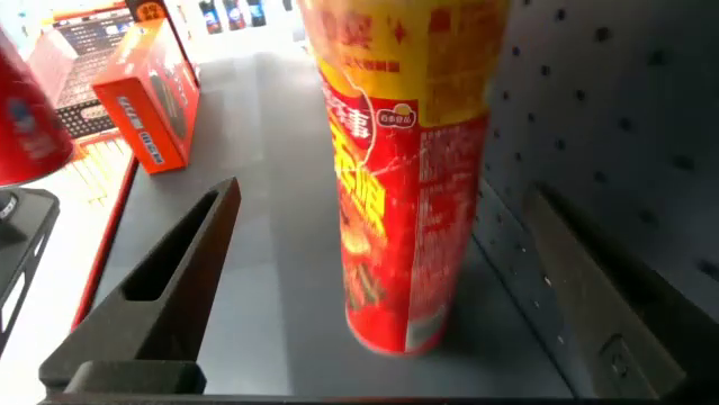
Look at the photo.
- Camera-to-can at (403,190) range?
- about 0.134 metres
- How far from the point at (682,55) is the can at (403,190)?
- about 0.098 metres
- the depth at the point at (510,231)?
- about 0.234 metres
- What is the distance between the camera and the point at (554,218)?
- about 0.105 metres
- I want to know how far the point at (165,57) is from the camera.
- about 0.405 metres
- With the point at (682,55) as zero, what's the depth of the point at (647,212)?
- about 0.021 metres
